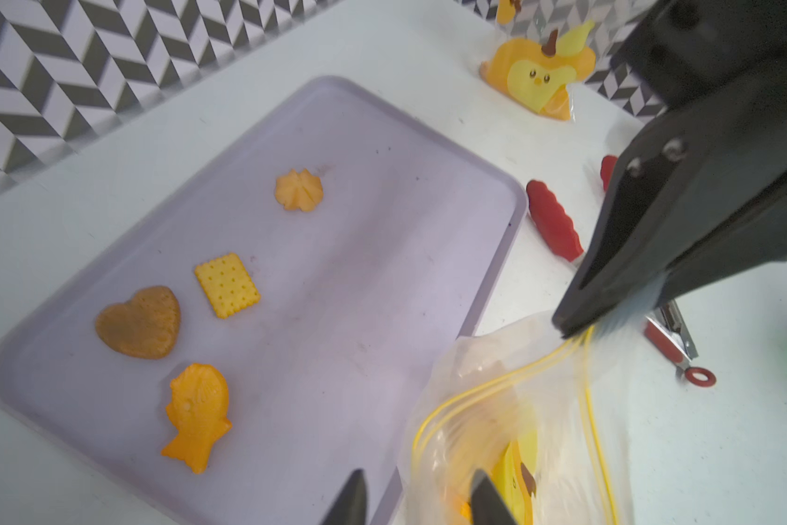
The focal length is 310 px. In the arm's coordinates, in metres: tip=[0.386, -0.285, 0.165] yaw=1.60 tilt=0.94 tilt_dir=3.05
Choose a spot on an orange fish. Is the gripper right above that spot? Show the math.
Orange fish: pixel (196, 418)
Where the gripper would land: (362, 467)
Gap right in the image ≈ -0.116 m
Gap up in the image ≈ 0.028 m
Image right, in the arm's axes = (cos(yaw), sin(yaw)) = (cos(1.60), sin(1.60)) = (-0.029, 1.000)
Image up, in the arm's axes = (-sin(yaw), cos(yaw)) = (-1.000, -0.029)
Move = gap right × image right + gap up × image up = -0.116 × (-0.029, 1.000) + 0.028 × (-1.000, -0.029) = (-0.025, -0.117) m
Goal = tip + move = (0.386, -0.285) + (-0.025, -0.117) = (0.361, -0.402) m
Distance to move = √((-0.025)² + (-0.117)²) = 0.120 m
Lined up (within 0.02 m)? 0.120 ≥ 0.02, so no
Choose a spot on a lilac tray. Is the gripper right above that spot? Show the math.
Lilac tray: pixel (367, 271)
Where the gripper would land: (362, 467)
Gap right in the image ≈ -0.002 m
Gap up in the image ≈ 0.152 m
Image right, in the arm's axes = (cos(yaw), sin(yaw)) = (cos(1.60), sin(1.60)) = (-0.029, 1.000)
Image up, in the arm's axes = (-sin(yaw), cos(yaw)) = (-1.000, -0.029)
Move = gap right × image right + gap up × image up = -0.002 × (-0.029, 1.000) + 0.152 × (-1.000, -0.029) = (-0.152, -0.006) m
Goal = tip + move = (0.386, -0.285) + (-0.152, -0.006) = (0.234, -0.291) m
Distance to move = √((-0.152)² + (-0.006)²) = 0.152 m
Lined up (within 0.02 m)? 0.152 ≥ 0.02, so no
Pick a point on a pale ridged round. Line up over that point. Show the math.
Pale ridged round: pixel (298, 189)
Where the gripper would land: (362, 467)
Gap right in the image ≈ -0.073 m
Gap up in the image ≈ 0.227 m
Image right, in the arm's axes = (cos(yaw), sin(yaw)) = (cos(1.60), sin(1.60)) = (-0.029, 1.000)
Image up, in the arm's axes = (-sin(yaw), cos(yaw)) = (-1.000, -0.029)
Move = gap right × image right + gap up × image up = -0.073 × (-0.029, 1.000) + 0.227 × (-1.000, -0.029) = (-0.225, -0.080) m
Goal = tip + move = (0.386, -0.285) + (-0.225, -0.080) = (0.161, -0.365) m
Distance to move = √((-0.225)² + (-0.080)²) = 0.239 m
Lined up already (within 0.02 m)? 0.239 ≥ 0.02, so no
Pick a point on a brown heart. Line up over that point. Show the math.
Brown heart: pixel (138, 323)
Where the gripper would land: (362, 467)
Gap right in the image ≈ -0.172 m
Gap up in the image ≈ 0.091 m
Image right, in the arm's axes = (cos(yaw), sin(yaw)) = (cos(1.60), sin(1.60)) = (-0.029, 1.000)
Image up, in the arm's axes = (-sin(yaw), cos(yaw)) = (-1.000, -0.029)
Move = gap right × image right + gap up × image up = -0.172 × (-0.029, 1.000) + 0.091 × (-1.000, -0.029) = (-0.086, -0.175) m
Goal = tip + move = (0.386, -0.285) + (-0.086, -0.175) = (0.300, -0.460) m
Distance to move = √((-0.086)² + (-0.175)²) = 0.195 m
Lined up already (within 0.02 m)? 0.195 ≥ 0.02, so no
